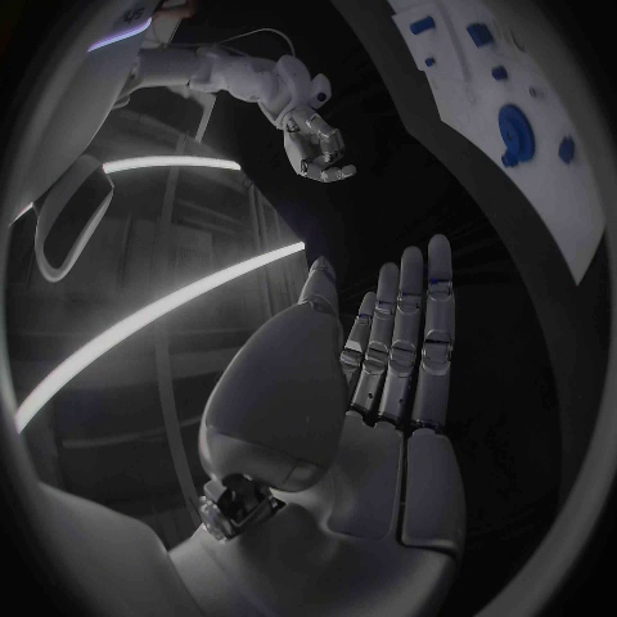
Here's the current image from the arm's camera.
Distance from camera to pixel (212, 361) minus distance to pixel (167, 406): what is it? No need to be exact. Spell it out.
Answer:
two feet
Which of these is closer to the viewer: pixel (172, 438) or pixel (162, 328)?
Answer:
pixel (172, 438)
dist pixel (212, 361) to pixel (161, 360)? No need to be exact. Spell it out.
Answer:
two feet
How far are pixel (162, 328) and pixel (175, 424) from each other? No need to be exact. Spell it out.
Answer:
three feet
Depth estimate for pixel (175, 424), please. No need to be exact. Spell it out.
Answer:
five feet
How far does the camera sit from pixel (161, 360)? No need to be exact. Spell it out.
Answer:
five feet
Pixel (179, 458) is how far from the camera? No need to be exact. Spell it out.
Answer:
four feet
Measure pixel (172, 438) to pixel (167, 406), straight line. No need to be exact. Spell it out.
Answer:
one foot
